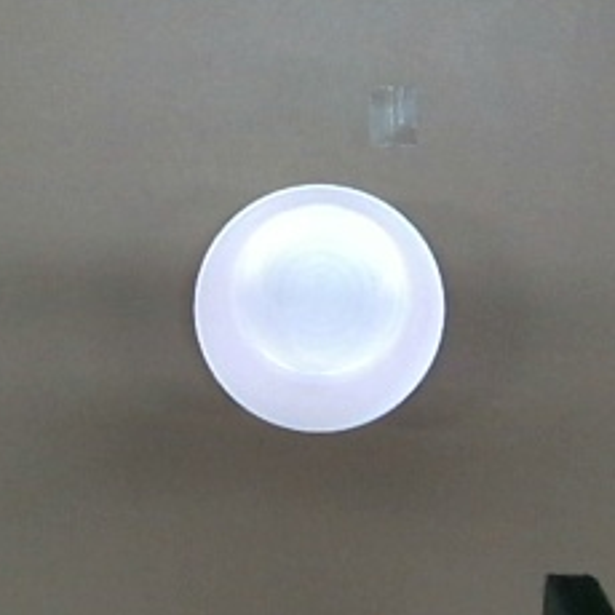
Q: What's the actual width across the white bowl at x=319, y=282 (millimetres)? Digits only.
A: 121
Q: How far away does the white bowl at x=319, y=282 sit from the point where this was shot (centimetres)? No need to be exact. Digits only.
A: 54
